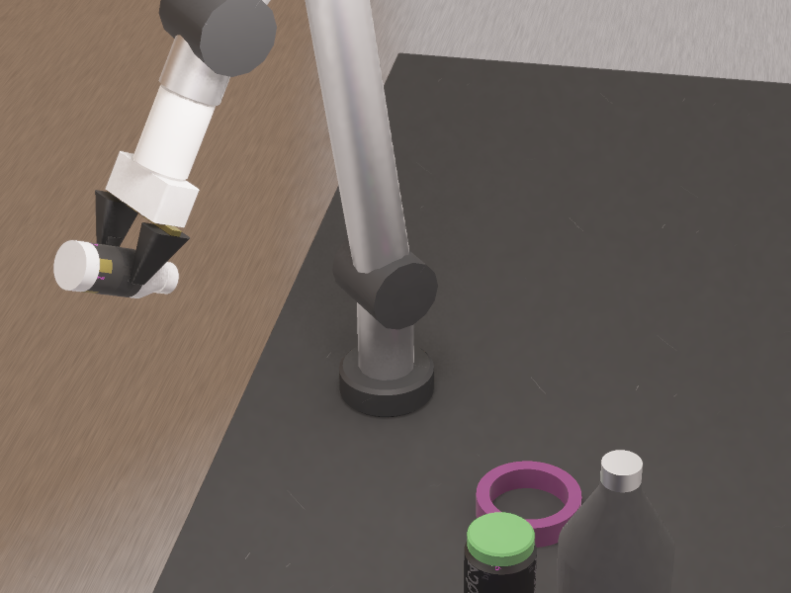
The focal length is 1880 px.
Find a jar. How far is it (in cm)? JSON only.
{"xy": [499, 555], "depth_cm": 161.0}
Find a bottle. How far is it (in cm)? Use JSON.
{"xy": [107, 271], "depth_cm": 168.5}
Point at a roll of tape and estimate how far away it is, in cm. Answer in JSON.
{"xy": [535, 480], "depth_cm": 183.9}
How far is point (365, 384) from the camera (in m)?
1.93
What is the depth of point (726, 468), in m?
1.87
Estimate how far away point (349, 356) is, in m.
1.98
